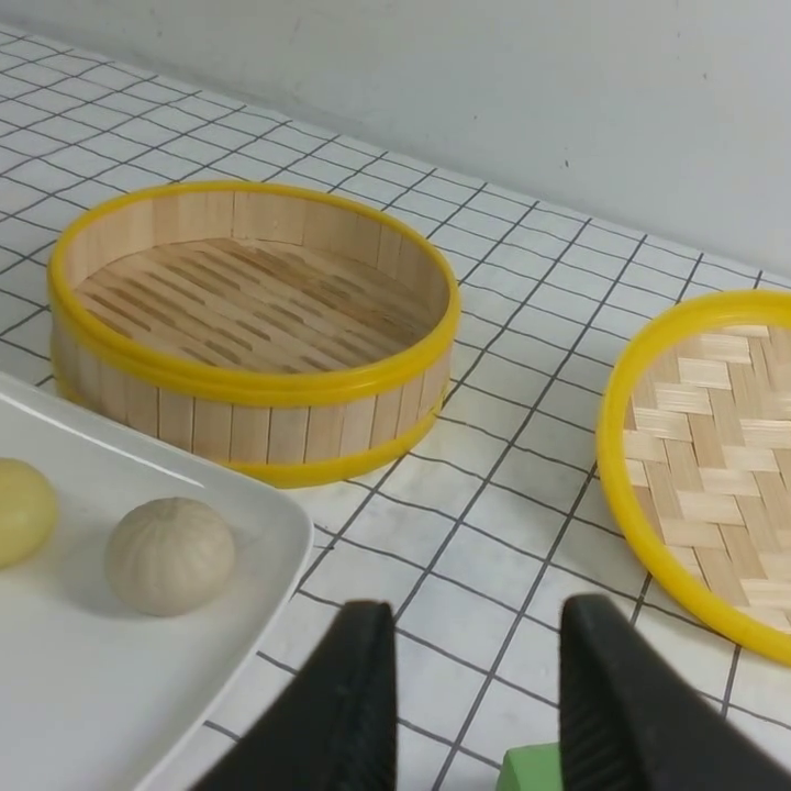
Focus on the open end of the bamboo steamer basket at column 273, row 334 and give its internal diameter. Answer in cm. 20
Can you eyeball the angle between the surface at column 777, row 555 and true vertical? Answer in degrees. 77
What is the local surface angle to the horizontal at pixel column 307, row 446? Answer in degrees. 89
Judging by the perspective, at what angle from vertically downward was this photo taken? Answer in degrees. 55
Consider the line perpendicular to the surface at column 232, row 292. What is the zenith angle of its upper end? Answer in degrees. 1
